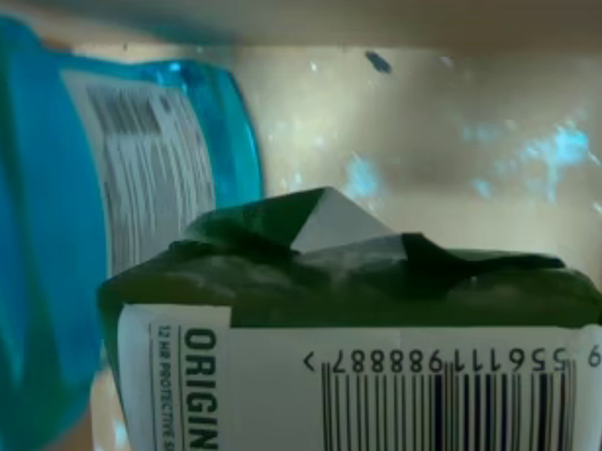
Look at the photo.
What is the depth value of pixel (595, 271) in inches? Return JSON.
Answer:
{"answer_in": 7.7}
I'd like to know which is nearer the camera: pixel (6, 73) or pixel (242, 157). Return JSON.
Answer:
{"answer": "pixel (6, 73)"}
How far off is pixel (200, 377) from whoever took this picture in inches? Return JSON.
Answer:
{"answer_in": 2.5}
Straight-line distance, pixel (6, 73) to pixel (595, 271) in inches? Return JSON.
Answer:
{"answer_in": 6.8}
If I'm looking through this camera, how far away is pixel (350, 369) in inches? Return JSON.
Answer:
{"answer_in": 2.4}
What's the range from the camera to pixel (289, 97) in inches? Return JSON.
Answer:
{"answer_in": 8.3}
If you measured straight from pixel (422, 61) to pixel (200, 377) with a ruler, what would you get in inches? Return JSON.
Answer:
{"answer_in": 6.3}
